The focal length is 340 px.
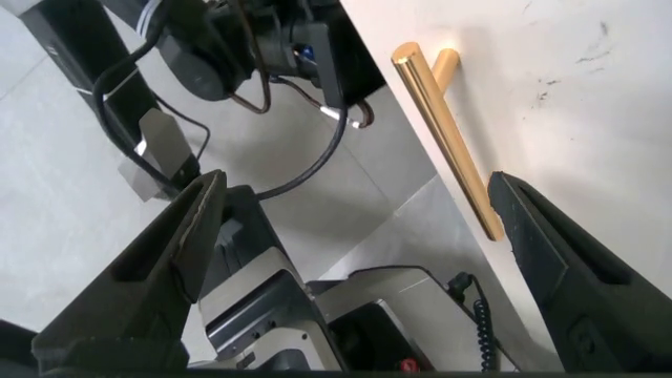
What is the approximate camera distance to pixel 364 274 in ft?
2.157

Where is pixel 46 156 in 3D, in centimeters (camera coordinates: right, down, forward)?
(-50.1, -5.5, 59.6)

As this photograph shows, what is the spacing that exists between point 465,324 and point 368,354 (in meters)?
0.173

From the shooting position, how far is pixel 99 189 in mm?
656

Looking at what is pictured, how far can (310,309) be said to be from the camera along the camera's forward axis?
430mm

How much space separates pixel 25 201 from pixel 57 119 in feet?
0.584

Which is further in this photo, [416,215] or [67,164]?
[416,215]

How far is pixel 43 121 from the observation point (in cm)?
56.8

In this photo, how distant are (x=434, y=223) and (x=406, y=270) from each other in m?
0.324

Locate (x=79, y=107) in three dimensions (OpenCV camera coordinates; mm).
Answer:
(-430, -136, 577)

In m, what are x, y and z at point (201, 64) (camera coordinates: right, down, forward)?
(-0.108, -0.100, 0.278)

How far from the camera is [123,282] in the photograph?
76mm

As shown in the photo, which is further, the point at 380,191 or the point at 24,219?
the point at 380,191

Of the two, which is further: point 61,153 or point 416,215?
point 416,215

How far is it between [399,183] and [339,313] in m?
0.430

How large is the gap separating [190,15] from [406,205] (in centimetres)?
80.4

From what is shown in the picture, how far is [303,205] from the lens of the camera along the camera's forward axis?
86.5 cm

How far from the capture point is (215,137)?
693 millimetres

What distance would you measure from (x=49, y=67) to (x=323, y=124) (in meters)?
0.481

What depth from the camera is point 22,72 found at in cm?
52.7

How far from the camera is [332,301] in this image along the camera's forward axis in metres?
0.654
